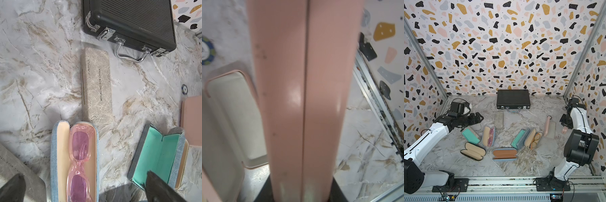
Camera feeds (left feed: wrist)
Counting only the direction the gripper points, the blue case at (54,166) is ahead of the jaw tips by 8.4 cm.
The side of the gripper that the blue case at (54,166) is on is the left.
